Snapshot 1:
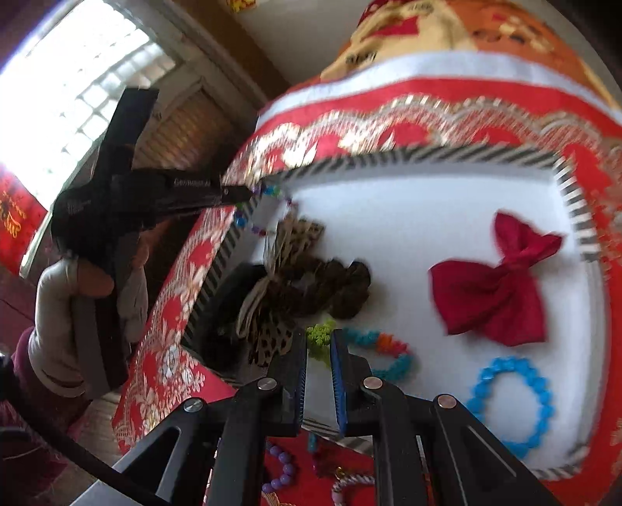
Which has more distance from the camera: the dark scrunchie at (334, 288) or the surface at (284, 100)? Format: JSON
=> {"value": "surface at (284, 100)"}
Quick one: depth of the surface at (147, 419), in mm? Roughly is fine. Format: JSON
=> {"value_mm": 251}
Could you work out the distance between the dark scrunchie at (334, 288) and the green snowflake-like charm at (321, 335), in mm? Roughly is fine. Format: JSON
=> {"value_mm": 47}
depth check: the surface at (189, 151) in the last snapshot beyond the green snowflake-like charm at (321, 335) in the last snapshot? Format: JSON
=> {"value": true}
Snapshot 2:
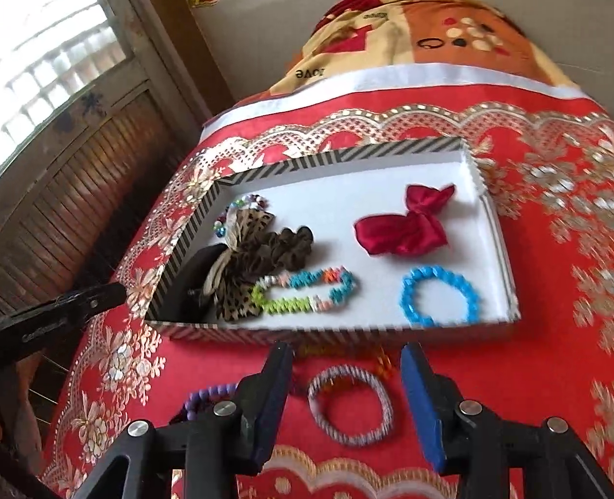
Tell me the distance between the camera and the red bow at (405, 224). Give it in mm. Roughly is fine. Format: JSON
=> {"value_mm": 250}
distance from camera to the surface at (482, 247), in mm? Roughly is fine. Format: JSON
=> {"value_mm": 228}
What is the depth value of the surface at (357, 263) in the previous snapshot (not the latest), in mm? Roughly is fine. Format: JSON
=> {"value_mm": 166}
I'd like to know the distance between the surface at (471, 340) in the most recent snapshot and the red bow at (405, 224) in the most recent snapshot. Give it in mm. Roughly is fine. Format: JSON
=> {"value_mm": 115}
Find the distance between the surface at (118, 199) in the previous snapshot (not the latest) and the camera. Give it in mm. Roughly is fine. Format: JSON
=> {"value_mm": 91}
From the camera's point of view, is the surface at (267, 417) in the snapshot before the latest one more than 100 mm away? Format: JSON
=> {"value": false}
